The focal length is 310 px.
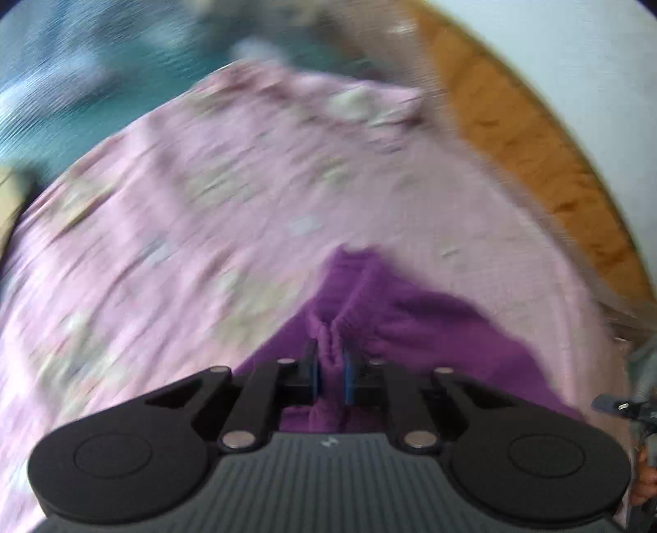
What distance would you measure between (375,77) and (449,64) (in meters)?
0.153

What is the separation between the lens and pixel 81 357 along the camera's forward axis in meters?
0.129

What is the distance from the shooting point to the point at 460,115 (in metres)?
0.516

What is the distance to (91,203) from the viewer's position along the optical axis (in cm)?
16.9

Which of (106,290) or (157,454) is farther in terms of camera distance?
(106,290)

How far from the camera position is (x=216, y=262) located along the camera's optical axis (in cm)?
20.4

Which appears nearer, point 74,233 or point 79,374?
point 79,374

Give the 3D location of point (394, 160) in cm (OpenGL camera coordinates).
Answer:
(8.5, 16.0, -40.1)

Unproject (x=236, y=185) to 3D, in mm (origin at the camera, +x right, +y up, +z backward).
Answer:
(-83, 77, -245)

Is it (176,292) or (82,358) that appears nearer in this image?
(82,358)

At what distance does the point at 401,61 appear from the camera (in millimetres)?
440

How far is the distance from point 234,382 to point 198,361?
0.097 meters

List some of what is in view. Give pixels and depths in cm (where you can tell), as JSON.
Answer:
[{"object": "purple garment", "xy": [415, 328]}, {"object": "pink patterned bedsheet", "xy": [246, 197], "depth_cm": 24.4}]

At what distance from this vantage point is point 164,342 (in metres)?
0.162

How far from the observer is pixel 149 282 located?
172 millimetres

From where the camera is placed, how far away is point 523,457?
0.047 metres

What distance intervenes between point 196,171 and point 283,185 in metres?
0.082

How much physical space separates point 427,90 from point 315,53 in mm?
209
